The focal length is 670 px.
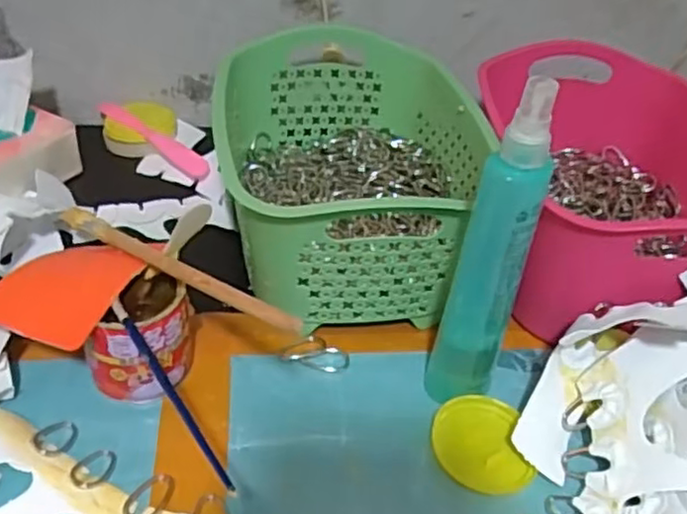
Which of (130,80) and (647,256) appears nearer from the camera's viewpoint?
(647,256)

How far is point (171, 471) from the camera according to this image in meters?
0.390

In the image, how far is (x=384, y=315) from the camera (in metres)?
0.473

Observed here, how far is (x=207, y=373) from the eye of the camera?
17.65 inches

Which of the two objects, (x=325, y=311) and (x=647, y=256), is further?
(x=325, y=311)

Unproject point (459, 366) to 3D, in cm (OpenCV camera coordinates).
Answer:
(7.4, 6.9, 42.6)

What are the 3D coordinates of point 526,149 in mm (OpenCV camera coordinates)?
(92, -54, 339)

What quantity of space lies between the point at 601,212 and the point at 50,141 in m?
0.468

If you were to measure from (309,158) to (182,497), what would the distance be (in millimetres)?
326

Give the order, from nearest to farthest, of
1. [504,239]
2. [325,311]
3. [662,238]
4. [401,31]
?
[504,239] → [662,238] → [325,311] → [401,31]

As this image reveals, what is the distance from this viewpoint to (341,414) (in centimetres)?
43.0

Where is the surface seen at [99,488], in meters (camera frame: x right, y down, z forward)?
(-0.136, 0.129, 0.375)

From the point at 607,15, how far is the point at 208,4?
15.29 inches

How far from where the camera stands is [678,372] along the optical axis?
0.398m

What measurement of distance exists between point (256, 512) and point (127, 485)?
75 millimetres

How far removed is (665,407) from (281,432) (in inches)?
9.00

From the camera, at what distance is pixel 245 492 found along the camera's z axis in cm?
38.4

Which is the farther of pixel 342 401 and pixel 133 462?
pixel 342 401

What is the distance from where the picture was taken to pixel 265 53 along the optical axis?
1.901ft

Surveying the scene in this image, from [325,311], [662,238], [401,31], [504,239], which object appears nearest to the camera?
[504,239]

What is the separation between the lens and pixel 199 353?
0.462 metres

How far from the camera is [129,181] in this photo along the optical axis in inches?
26.17

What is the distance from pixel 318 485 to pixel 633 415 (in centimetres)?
19.0
